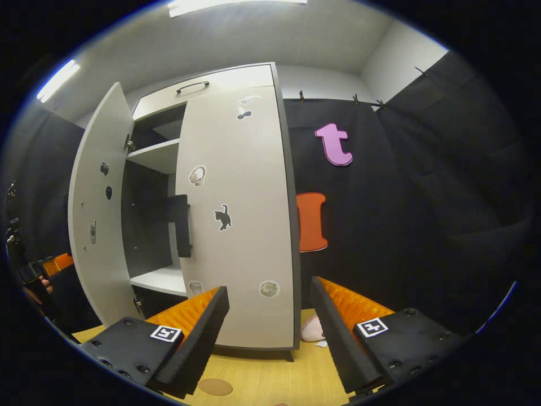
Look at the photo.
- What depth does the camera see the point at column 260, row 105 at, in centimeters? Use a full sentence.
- The point at column 260, row 105 is at a depth of 38.3 centimeters.
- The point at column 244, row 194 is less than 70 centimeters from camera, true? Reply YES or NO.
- YES
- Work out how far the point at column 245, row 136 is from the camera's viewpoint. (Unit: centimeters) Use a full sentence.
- In this image, the depth of the point at column 245, row 136 is roughly 37.2 centimeters.
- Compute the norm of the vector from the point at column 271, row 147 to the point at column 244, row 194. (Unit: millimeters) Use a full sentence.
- The distance separating the point at column 271, row 147 and the point at column 244, row 194 is roughly 127 millimeters.
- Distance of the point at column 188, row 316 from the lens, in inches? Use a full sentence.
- The point at column 188, row 316 lies at roughly 3.3 inches from the camera.
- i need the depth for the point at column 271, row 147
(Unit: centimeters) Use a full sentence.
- From the viewpoint of this photo, the point at column 271, row 147 is 36.6 centimeters away.
